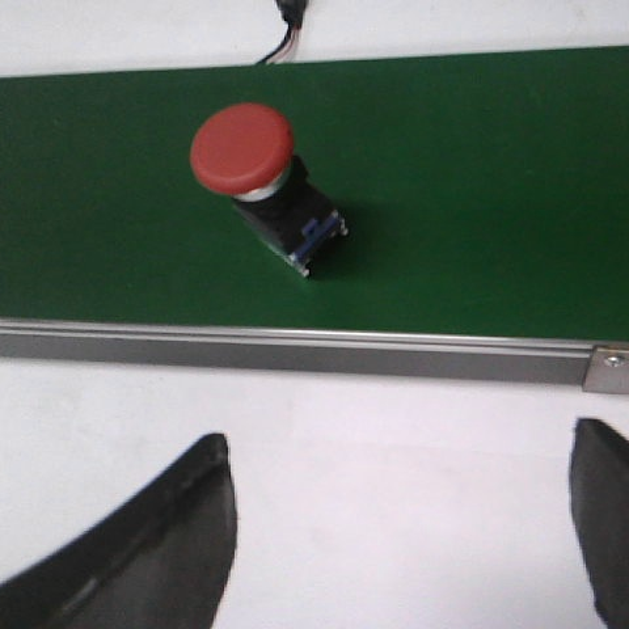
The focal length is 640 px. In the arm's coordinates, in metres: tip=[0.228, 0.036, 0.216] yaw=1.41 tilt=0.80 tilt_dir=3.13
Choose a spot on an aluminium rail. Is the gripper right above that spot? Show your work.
Aluminium rail: at (372, 353)
Going straight down, the gripper lands at: (476, 548)
Error right in the image ≈ -0.038 m
Error up in the image ≈ 0.081 m
Image right, in the arm's axes = (cos(yaw), sin(yaw)) = (cos(1.41), sin(1.41)) = (0.160, 0.987)
Image up, in the arm's axes = (-sin(yaw), cos(yaw)) = (-0.987, 0.160)
Move = error right × image right + error up × image up = -0.038 × (0.160, 0.987) + 0.081 × (-0.987, 0.160) = (-0.086, -0.025) m
Target = tip + move = (0.228, 0.036) + (-0.086, -0.025) = (0.142, 0.011) m
Length of the move = √((-0.086)² + (-0.025)²) = 0.090 m
Lined up (within 0.02 m)? 0.090 ≥ 0.02, so no
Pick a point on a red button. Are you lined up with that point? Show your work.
Red button: at (262, 177)
Going straight down, the gripper lands at: (476, 548)
Error right in the image ≈ -0.054 m
Error up in the image ≈ 0.107 m
Image right, in the arm's axes = (cos(yaw), sin(yaw)) = (cos(1.41), sin(1.41)) = (0.160, 0.987)
Image up, in the arm's axes = (-sin(yaw), cos(yaw)) = (-0.987, 0.160)
Move = error right × image right + error up × image up = -0.054 × (0.160, 0.987) + 0.107 × (-0.987, 0.160) = (-0.114, -0.036) m
Target = tip + move = (0.228, 0.036) + (-0.114, -0.036) = (0.114, 0.000) m
Length of the move = √((-0.114)² + (-0.036)²) = 0.120 m
Lined up (within 0.02 m)? 0.120 ≥ 0.02, so no
